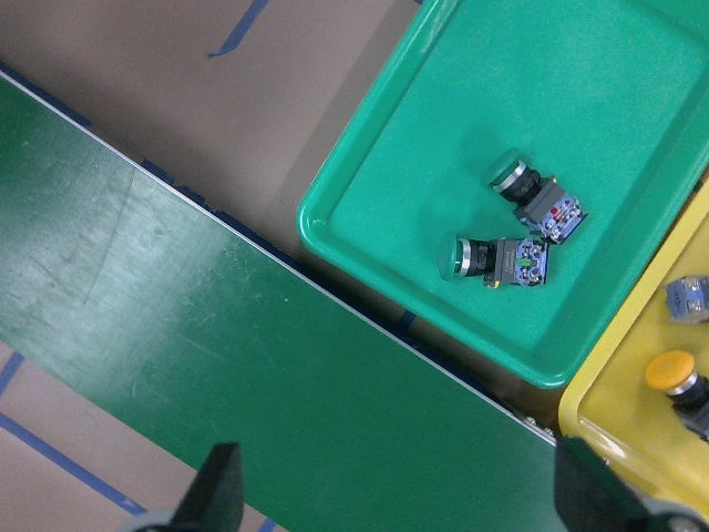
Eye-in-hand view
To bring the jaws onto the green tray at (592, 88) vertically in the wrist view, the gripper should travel 172 mm up.
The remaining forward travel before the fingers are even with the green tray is 278 mm.
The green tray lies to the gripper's right.
